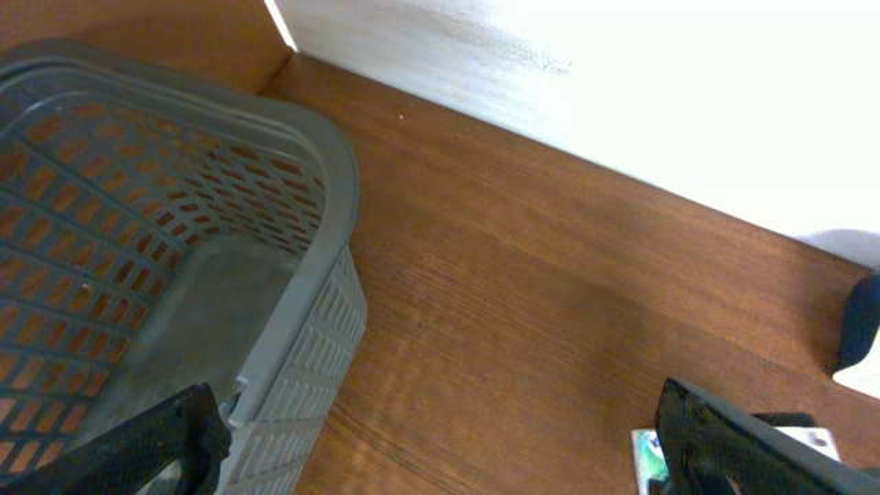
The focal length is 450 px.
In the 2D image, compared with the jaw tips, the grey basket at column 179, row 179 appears higher.
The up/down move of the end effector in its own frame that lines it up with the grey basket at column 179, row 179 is 5.7 cm down.
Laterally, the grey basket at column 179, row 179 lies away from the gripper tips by 25.6 cm to the left.
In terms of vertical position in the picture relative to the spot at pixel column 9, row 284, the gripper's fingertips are further down.
